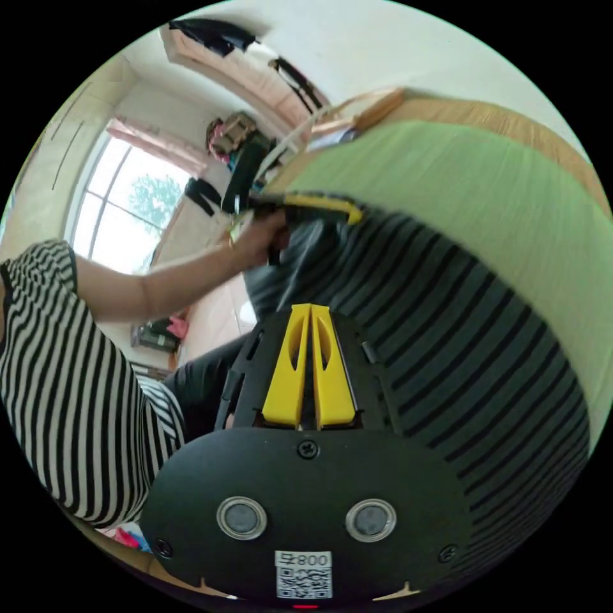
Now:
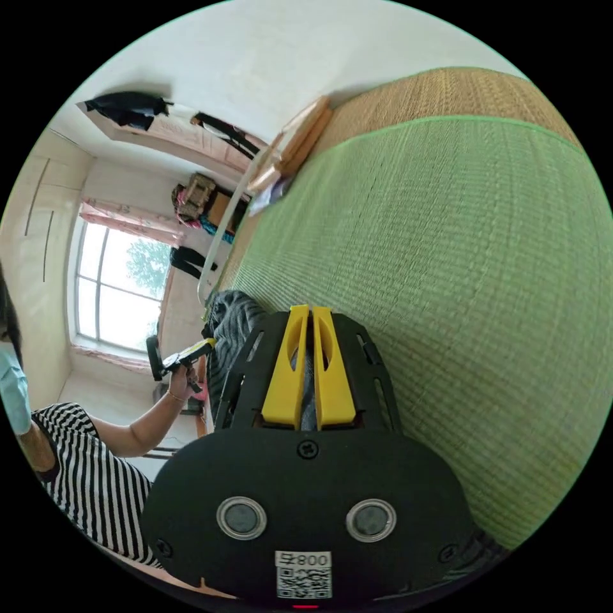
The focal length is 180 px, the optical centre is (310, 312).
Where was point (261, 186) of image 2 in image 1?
[325, 131]
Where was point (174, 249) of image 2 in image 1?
[192, 179]
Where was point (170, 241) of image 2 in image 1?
[192, 170]
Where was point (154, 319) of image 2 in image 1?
[151, 248]
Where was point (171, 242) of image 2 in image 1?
[192, 171]
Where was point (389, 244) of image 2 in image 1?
[445, 174]
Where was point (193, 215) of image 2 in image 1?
[226, 149]
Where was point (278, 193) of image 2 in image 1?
[347, 137]
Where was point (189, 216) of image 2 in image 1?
[222, 149]
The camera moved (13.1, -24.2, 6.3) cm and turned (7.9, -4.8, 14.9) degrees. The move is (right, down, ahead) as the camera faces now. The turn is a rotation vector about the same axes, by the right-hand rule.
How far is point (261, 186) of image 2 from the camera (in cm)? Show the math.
Same point in image 1: (325, 131)
Lens distortion: too large to triangulate
Estimated depth ~ 62.4 cm
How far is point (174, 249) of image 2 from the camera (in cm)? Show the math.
Same point in image 1: (192, 179)
Lens distortion: too large to triangulate
Estimated depth ~ 252.6 cm
